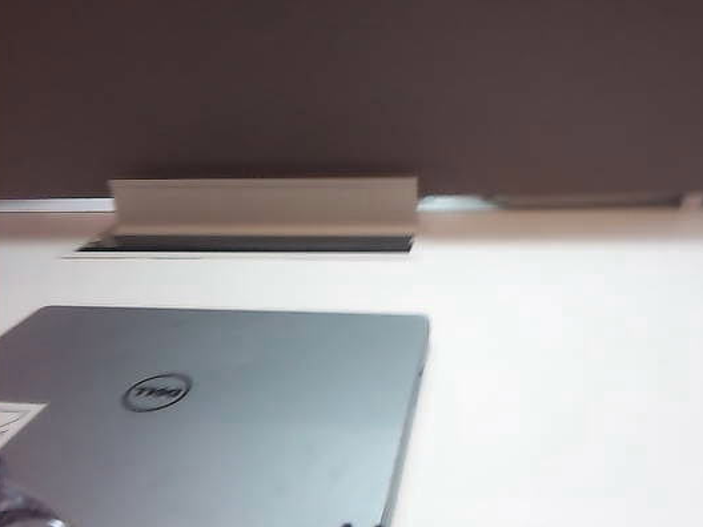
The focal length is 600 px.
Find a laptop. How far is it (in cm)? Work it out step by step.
Location: (241, 423)
Endpoints: (21, 432), (407, 442)
Size in pixels = √((407 - 21)² + (442 - 432)²) = 386 px
Real size ≈ 22.6 cm
Distance = focal length · real size / size in pixels = 600 · 22.6 / 386 = 35.1 cm
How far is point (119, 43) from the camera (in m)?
0.67
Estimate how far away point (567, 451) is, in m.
0.35
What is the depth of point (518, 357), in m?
0.44
